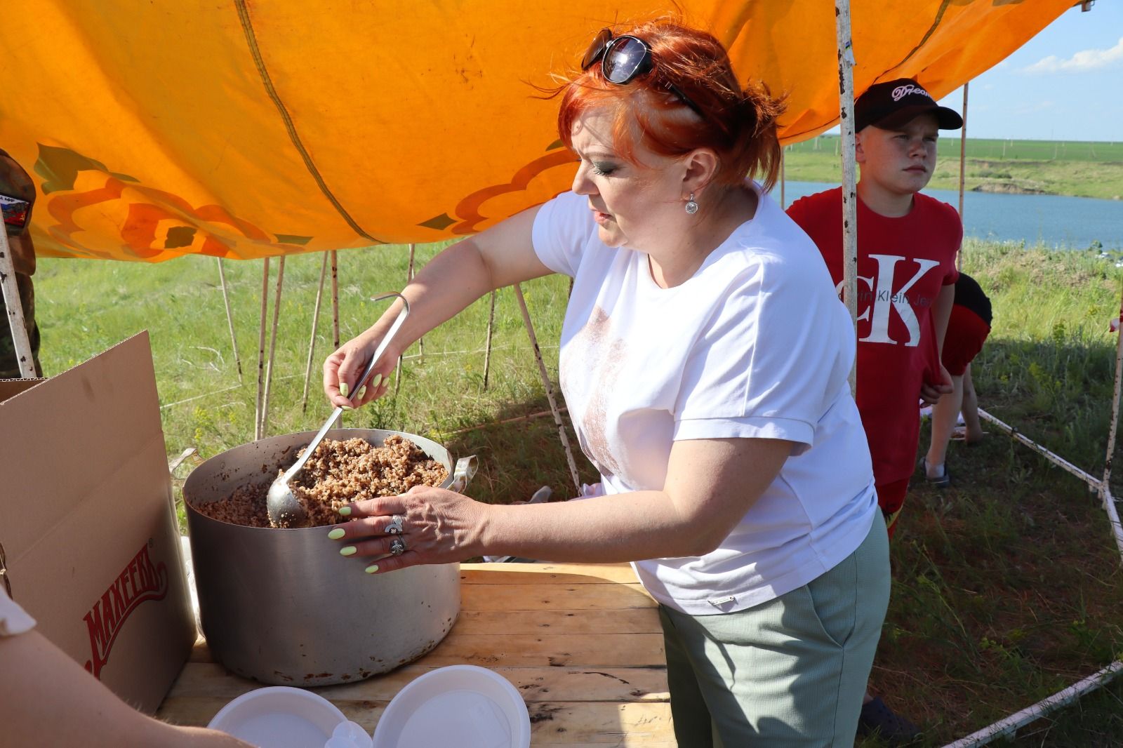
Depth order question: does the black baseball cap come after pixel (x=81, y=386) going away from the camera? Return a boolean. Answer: true
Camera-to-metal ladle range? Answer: approximately 1.72 meters
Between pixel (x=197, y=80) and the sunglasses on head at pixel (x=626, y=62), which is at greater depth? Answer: pixel (x=197, y=80)
